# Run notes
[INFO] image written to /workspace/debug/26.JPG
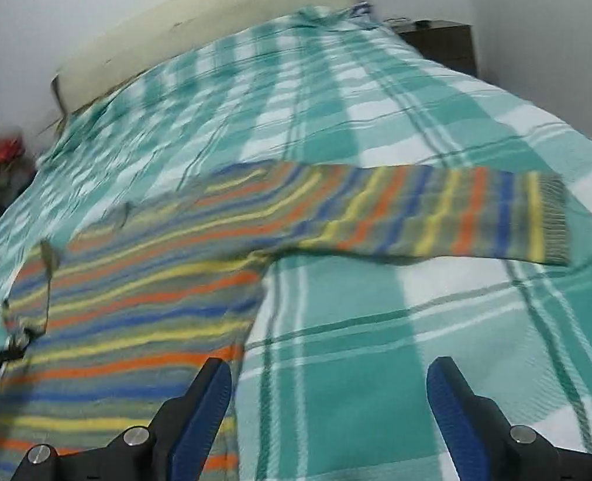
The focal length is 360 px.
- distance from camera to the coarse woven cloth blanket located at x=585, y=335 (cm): 15
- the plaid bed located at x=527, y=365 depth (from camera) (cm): 16
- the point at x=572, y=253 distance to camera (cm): 19
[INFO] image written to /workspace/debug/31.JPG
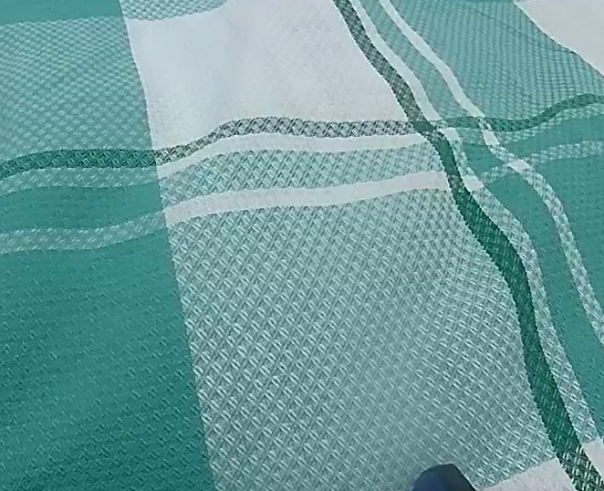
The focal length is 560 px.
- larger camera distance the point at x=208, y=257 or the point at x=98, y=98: point at x=98, y=98
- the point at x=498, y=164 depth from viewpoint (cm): 15
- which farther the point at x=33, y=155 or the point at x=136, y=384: point at x=33, y=155
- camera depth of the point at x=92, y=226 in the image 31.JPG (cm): 12
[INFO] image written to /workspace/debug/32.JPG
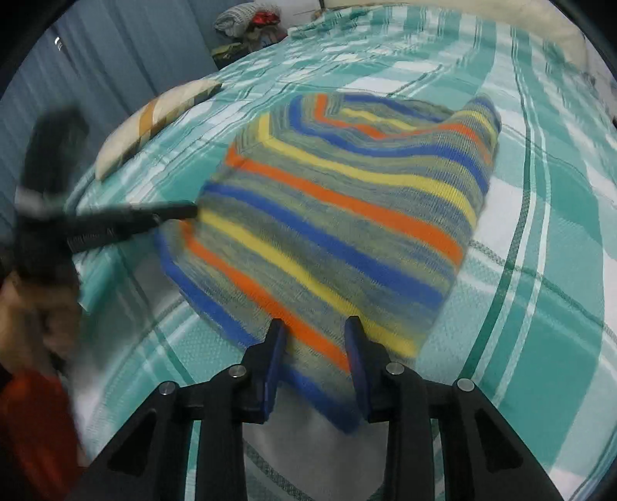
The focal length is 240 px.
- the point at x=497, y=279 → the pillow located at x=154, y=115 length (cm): 63
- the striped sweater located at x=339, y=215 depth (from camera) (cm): 13
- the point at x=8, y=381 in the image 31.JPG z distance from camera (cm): 9
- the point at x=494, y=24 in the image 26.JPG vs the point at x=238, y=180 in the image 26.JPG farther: point at x=494, y=24 in the image 26.JPG
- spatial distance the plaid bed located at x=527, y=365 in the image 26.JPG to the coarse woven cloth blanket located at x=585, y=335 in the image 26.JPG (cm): 4
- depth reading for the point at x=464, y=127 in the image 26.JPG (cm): 37
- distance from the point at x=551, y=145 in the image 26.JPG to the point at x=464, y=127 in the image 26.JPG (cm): 11
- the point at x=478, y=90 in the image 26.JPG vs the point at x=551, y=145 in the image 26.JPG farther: point at x=478, y=90 in the image 26.JPG
